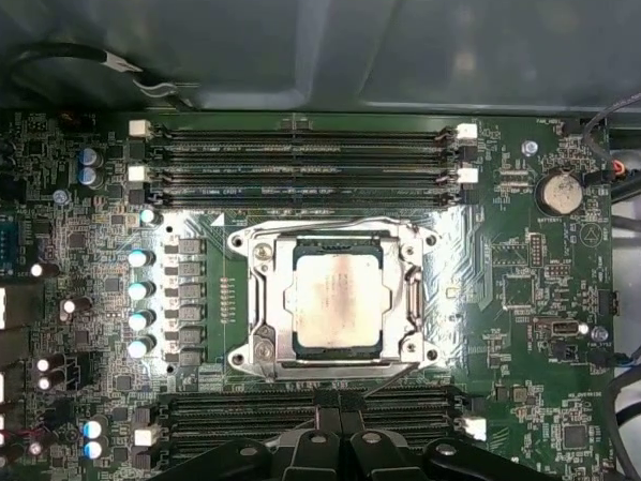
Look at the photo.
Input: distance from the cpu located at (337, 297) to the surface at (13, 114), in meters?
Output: 0.178 m
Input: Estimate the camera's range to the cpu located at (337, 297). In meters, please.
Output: 0.201 m
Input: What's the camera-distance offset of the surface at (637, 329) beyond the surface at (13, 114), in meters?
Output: 0.038 m
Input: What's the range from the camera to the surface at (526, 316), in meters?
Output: 0.217 m
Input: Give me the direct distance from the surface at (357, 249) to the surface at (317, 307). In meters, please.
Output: 0.034 m
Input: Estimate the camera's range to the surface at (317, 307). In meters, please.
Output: 0.200 m
